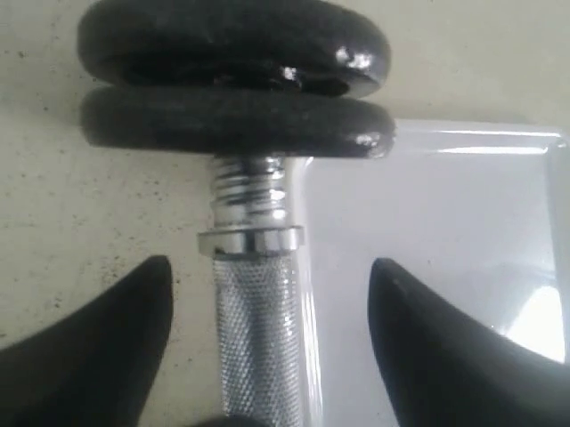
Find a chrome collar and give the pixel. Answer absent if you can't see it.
[251, 241]
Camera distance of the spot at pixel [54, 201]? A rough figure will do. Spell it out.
one hundred fifty-three millimetres
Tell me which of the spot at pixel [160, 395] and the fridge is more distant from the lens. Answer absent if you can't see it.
absent
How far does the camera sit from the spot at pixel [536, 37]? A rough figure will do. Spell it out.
three hundred thirty-seven millimetres
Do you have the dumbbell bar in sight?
yes
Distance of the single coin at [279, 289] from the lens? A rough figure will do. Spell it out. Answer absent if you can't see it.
absent
